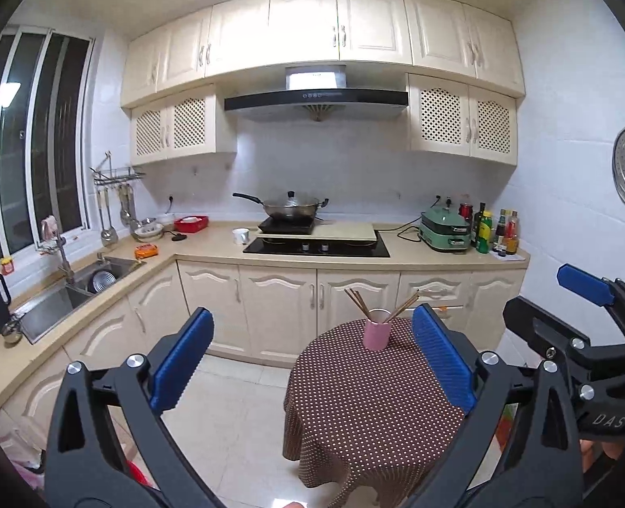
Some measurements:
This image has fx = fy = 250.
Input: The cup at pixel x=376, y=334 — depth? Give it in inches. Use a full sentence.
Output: Measured from the camera, the cup at pixel x=376, y=334 is 27.2 in away.
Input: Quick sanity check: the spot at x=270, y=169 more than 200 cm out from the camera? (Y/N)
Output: N
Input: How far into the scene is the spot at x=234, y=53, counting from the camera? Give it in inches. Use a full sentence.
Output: The camera sees the spot at x=234, y=53 at a depth of 37.7 in.
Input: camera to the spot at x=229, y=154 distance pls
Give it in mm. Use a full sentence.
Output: The estimated depth of the spot at x=229, y=154 from the camera is 1588 mm.
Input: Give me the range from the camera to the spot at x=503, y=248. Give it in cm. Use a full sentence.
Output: The depth of the spot at x=503, y=248 is 111.3 cm.
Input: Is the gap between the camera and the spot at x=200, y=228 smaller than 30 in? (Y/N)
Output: N
